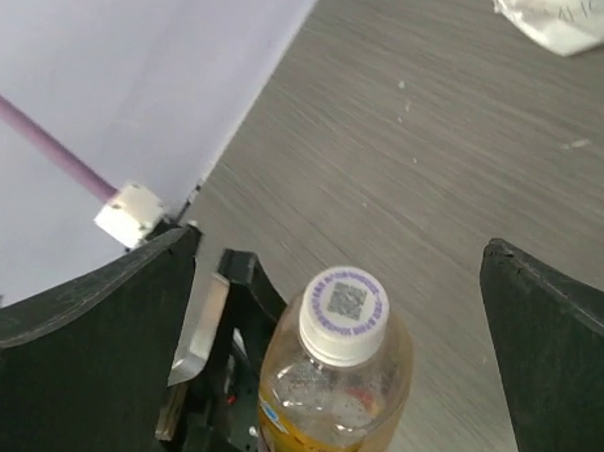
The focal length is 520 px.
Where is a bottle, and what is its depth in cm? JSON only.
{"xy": [336, 389], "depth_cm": 18.6}
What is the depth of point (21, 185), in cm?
66.3
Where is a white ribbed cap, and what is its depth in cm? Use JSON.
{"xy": [342, 316], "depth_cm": 16.9}
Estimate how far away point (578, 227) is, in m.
0.420
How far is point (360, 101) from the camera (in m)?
0.605
